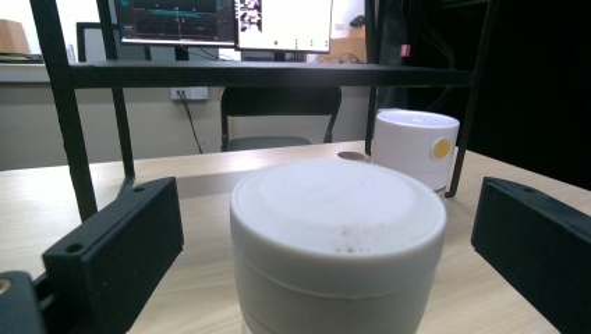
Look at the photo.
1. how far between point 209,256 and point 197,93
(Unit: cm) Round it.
approx 127 centimeters
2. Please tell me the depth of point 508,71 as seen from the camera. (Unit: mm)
1150 millimeters from the camera.
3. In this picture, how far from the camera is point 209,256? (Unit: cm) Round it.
It's about 25 centimeters away.
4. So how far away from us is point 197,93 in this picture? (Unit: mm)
Estimated at 1392 millimeters.
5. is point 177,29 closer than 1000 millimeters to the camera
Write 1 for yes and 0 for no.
0
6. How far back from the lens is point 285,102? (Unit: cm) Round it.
It's roughly 98 centimeters from the lens.
